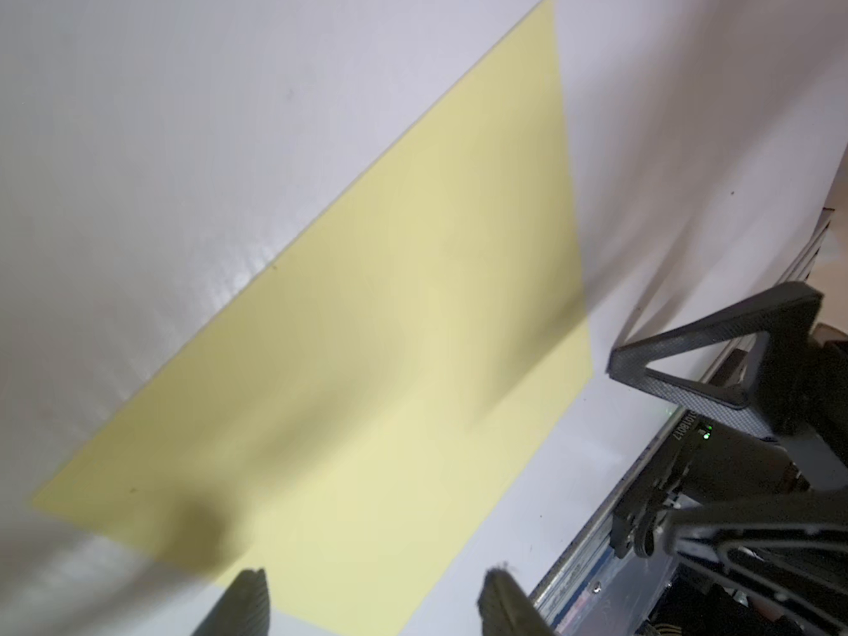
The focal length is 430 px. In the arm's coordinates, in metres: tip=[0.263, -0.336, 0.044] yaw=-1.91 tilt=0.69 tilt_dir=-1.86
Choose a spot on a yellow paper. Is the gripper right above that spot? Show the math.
Yellow paper: at (333, 434)
Where the gripper would land: (311, 516)
Gap right in the image ≈ 0.008 m
Gap up in the image ≈ 0.023 m
Image right, in the arm's axes = (cos(yaw), sin(yaw)) = (cos(-1.91), sin(-1.91)) = (-0.333, -0.943)
Image up, in the arm's axes = (-sin(yaw), cos(yaw)) = (0.943, -0.333)
Move = gap right × image right + gap up × image up = 0.008 × (-0.333, -0.943) + 0.023 × (0.943, -0.333) = (0.019, -0.015) m
Goal = tip + move = (0.263, -0.336) + (0.019, -0.015) = (0.282, -0.351) m
Distance to move = √(0.019² + (-0.015)²) = 0.024 m
Lined up (within 0.02 m)? 0.024 ≥ 0.02, so no
